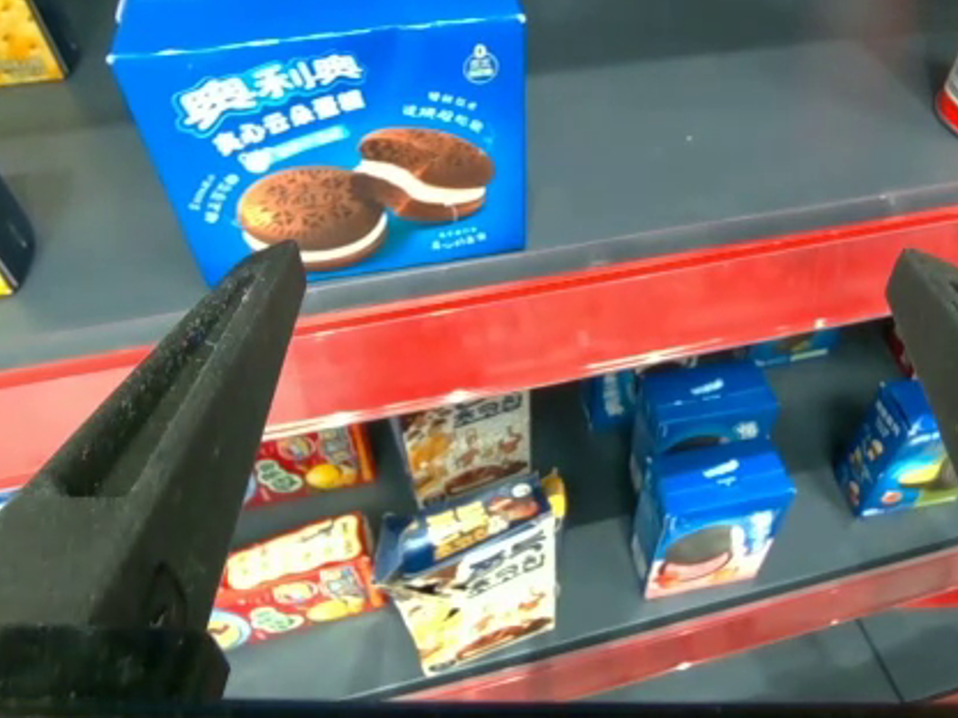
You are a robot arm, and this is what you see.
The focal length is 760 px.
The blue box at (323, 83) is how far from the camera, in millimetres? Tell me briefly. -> In camera coordinates, the blue box at (323, 83) has a depth of 210 millimetres.
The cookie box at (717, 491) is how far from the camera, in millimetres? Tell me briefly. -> In camera coordinates, the cookie box at (717, 491) has a depth of 523 millimetres.
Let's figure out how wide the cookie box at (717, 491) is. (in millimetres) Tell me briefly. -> The cookie box at (717, 491) is roughly 121 millimetres across.
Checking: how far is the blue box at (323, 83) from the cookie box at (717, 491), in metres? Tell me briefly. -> The blue box at (323, 83) and the cookie box at (717, 491) are 0.409 metres apart.
